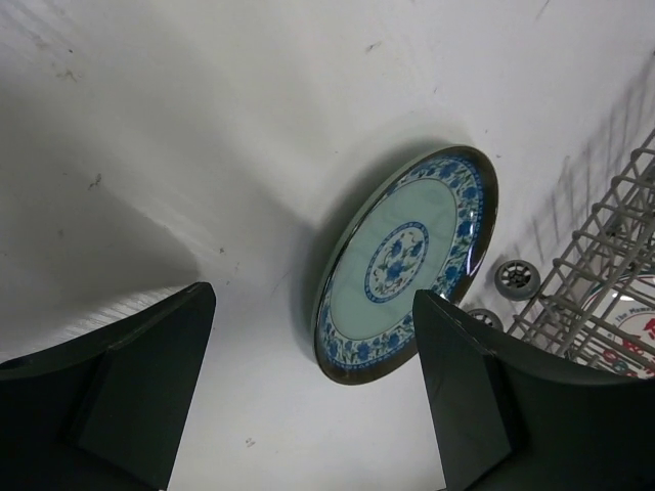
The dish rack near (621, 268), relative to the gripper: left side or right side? Right.
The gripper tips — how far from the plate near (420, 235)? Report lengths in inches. Roughly 4.3 in.
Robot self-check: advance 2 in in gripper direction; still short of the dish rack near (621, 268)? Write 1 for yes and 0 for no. 1
